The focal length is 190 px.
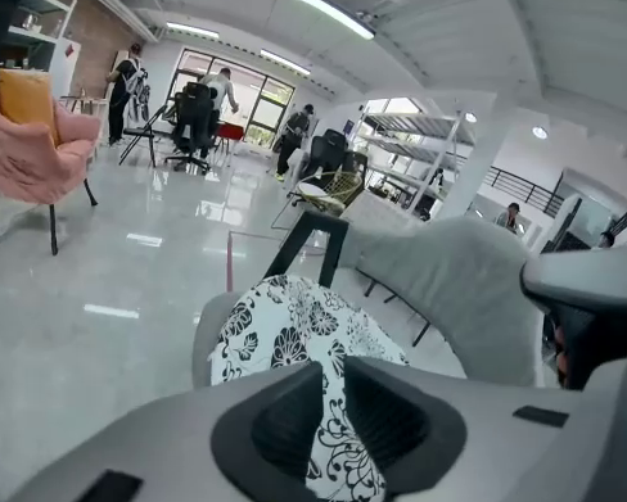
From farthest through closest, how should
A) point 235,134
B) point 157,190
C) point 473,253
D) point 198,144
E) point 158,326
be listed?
point 235,134, point 198,144, point 157,190, point 158,326, point 473,253

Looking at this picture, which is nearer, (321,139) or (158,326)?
(158,326)

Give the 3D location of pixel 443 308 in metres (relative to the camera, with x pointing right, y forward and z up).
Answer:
(0.275, 0.347, -0.122)

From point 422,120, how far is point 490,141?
2.995 ft

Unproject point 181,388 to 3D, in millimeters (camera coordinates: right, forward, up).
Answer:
(-428, 475, -427)

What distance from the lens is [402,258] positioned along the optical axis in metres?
0.416

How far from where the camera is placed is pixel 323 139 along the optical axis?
228.7 centimetres

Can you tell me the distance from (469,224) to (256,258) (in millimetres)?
1143

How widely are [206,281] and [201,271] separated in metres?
0.083

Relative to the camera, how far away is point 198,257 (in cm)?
104.7

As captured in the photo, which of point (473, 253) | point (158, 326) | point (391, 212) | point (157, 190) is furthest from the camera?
point (157, 190)

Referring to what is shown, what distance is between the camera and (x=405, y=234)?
0.422m

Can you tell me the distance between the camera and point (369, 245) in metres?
0.431

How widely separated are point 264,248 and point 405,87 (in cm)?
396.3

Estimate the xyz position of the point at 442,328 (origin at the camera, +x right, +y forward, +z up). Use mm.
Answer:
(271, 339, -163)

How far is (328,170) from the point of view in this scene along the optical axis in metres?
2.430

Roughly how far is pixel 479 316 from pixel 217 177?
3004 mm

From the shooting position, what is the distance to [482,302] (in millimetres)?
287

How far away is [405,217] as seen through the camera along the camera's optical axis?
3.621 feet

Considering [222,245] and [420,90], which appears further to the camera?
[420,90]

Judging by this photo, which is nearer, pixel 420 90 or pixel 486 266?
pixel 486 266

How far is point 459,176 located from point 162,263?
2.834m

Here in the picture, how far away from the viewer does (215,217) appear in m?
1.525
